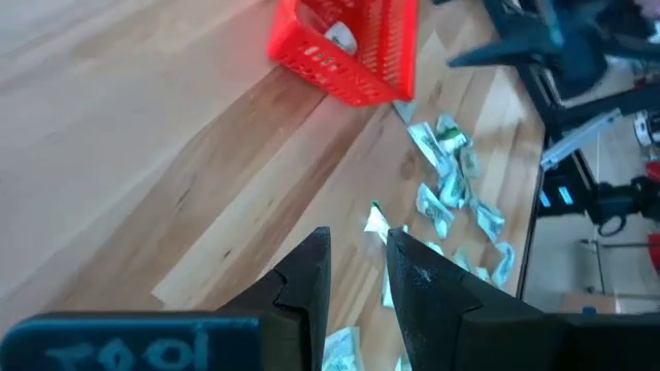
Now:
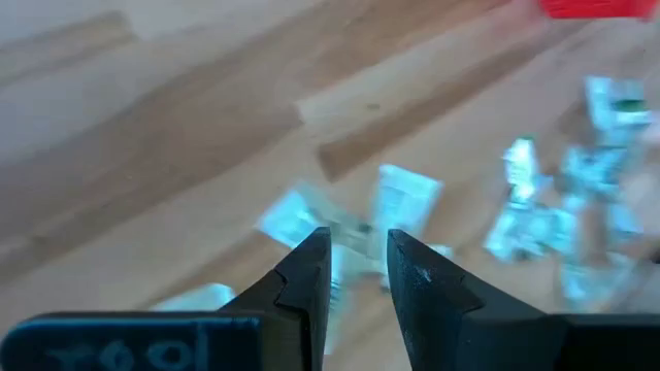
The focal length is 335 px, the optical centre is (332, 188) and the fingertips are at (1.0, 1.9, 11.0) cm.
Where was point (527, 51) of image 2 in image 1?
[352, 131]
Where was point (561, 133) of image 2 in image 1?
[406, 179]
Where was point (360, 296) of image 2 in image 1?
out of view
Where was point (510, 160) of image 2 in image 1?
[370, 230]
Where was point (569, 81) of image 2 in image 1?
[393, 139]
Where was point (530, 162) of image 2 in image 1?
[385, 223]
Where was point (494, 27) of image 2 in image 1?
[318, 125]
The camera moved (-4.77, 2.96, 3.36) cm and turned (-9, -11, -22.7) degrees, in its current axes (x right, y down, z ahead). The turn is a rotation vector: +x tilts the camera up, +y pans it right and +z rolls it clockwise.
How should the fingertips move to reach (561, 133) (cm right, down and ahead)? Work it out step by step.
In image 1: (406, 179)
Lens distortion: small
Without the rotation = (406, 179) rotated by (9, 11, 22.7) degrees = (485, 170)
Shift in x = 485 - 561 = -76 px
Pixels from centre = 485 - 332 = 153 px
Depth = (focal length × move right - pixels from centre × move ahead) / shift = (335 × (-4.77) - 153 × 3.36) / (-76) = (-1597.95 - 514.08) / (-76) = -2112.03 / (-76) = 27.8 cm
Right of the camera ≈ 19.2 cm
Down from the camera ≈ -4.7 cm
From the fingertips = (right, down, depth) - fingertips = (19.2, -4.7, 27.8) - (1.0, 1.9, 11.0) = (18.2, -6.6, 16.8) cm
If I closed now, would that point be between the fingertips? no
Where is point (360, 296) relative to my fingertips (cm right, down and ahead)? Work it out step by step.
In image 1: out of view, so can't triangulate
Depth by eye ≈ 19.4 cm
Right of the camera = (x - centre x) × depth / focal length = (360 - 332) × 19.4 / 335 = 1.6 cm
Down from the camera = (y - centre y) × depth / focal length = (296 - 188) × 19.4 / 335 = 6.3 cm
From the fingertips = (right, down, depth) - fingertips = (1.6, 6.3, 19.4) - (1.0, 1.9, 11.0) = (0.6, 4.4, 8.4) cm
If I closed now, would that point be between the fingertips? no
